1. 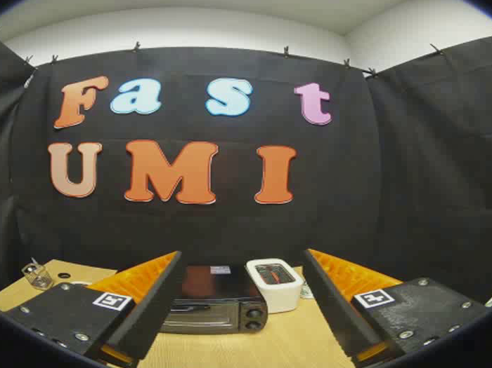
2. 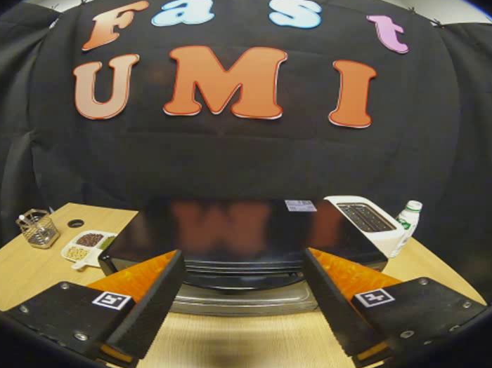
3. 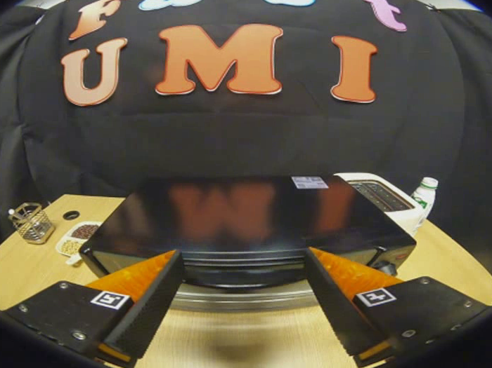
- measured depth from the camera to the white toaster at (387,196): 416 mm
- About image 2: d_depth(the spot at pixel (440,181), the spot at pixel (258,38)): 148 mm
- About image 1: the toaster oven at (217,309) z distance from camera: 423 mm
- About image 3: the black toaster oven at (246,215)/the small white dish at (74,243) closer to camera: the black toaster oven
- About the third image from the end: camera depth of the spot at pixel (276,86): 1026 mm
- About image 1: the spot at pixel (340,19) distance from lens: 1402 mm
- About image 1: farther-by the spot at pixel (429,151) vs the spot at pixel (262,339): 441 mm
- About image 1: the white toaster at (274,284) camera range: 584 mm
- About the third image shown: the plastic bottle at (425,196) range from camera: 404 mm
